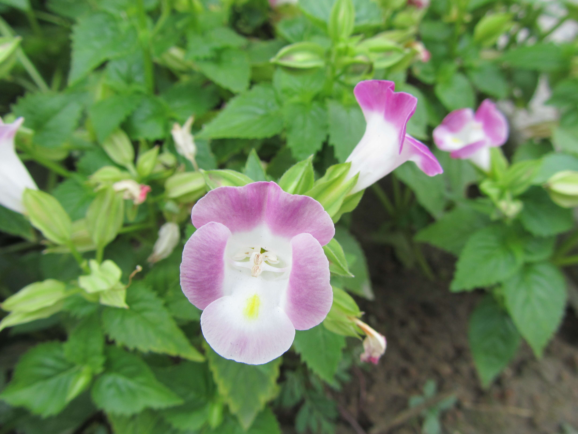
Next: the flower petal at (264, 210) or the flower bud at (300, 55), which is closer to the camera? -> I'd say the flower petal.
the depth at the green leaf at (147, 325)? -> The depth is 0.108 meters.
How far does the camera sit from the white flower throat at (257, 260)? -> 0.080 meters.
